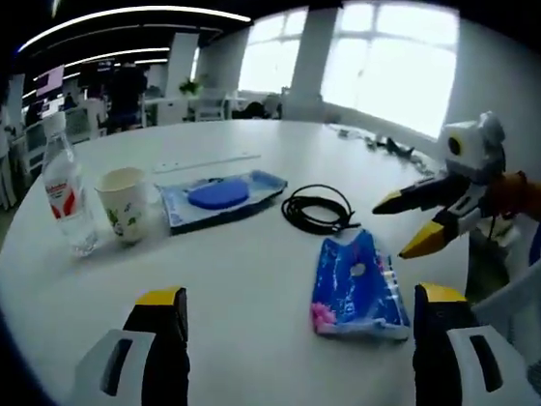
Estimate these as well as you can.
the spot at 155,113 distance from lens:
96.2 inches
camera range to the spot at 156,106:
94.3 inches
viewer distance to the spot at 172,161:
18.4 inches
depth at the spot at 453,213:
5.0 inches
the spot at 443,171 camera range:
8.0 inches
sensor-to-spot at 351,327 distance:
5.7 inches
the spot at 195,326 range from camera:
6.0 inches
